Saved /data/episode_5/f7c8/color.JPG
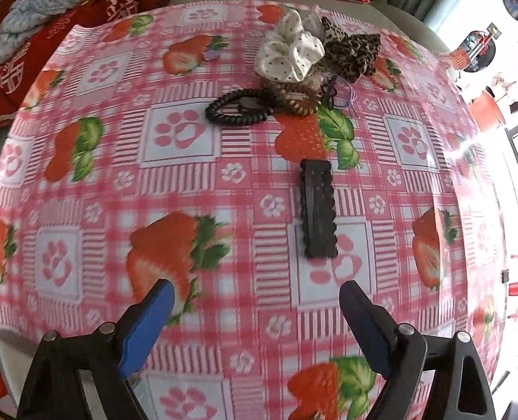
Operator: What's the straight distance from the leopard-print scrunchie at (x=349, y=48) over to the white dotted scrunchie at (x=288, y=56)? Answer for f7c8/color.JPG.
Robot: 8.5 centimetres.
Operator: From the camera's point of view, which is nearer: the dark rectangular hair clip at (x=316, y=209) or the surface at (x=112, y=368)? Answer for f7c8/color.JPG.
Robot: The surface at (x=112, y=368).
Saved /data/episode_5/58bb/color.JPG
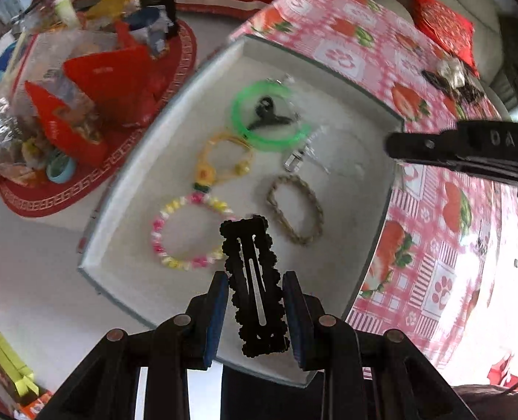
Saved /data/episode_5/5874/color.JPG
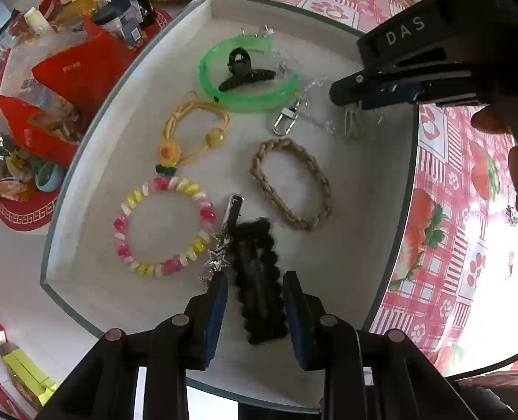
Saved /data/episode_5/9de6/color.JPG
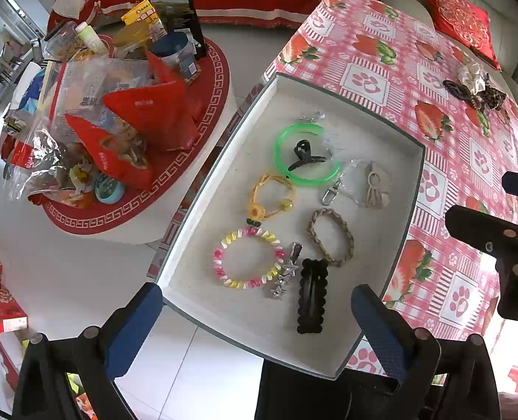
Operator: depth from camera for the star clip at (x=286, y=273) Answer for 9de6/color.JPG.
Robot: 22.3 centimetres.
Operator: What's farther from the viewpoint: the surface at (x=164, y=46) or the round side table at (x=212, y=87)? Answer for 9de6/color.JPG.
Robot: The round side table at (x=212, y=87).
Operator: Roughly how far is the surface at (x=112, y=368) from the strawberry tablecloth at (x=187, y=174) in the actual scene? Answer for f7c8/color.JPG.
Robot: 15.3 centimetres.
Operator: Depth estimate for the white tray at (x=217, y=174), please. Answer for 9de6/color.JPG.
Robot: 23.5 centimetres.
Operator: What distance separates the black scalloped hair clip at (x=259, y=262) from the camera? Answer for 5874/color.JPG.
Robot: 13.0 centimetres.
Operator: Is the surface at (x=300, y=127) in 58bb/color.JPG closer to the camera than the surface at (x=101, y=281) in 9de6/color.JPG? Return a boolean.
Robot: True
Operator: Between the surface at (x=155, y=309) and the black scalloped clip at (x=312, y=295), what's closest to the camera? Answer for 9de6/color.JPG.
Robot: The surface at (x=155, y=309).
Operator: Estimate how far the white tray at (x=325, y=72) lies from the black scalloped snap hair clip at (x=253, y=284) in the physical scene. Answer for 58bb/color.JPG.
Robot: 22.9 centimetres.
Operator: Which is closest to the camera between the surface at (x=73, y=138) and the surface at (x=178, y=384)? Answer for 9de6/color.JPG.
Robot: The surface at (x=73, y=138).
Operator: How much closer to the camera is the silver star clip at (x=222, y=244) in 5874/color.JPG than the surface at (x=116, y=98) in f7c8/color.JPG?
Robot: 6.2 centimetres.
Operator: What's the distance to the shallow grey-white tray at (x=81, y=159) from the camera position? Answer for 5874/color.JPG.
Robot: 11.6 centimetres.
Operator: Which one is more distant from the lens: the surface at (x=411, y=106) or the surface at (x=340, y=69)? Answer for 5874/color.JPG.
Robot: The surface at (x=340, y=69).
